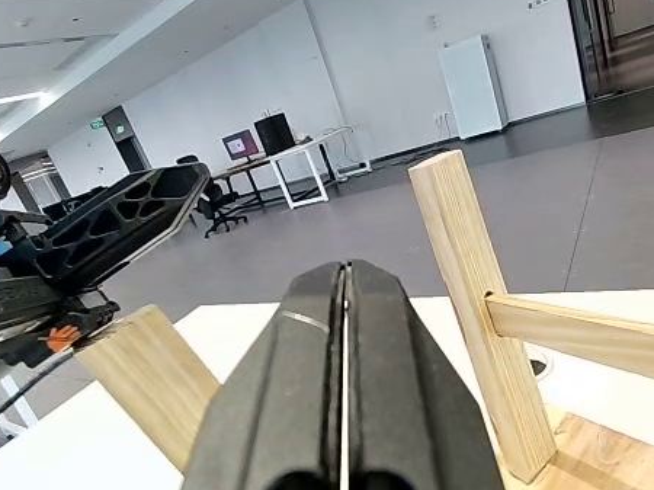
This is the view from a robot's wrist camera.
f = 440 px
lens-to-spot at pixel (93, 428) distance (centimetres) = 57.4
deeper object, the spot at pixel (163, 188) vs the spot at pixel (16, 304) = spot at pixel (163, 188)
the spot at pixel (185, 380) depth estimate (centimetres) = 19.3
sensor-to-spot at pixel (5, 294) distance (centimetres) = 16.7
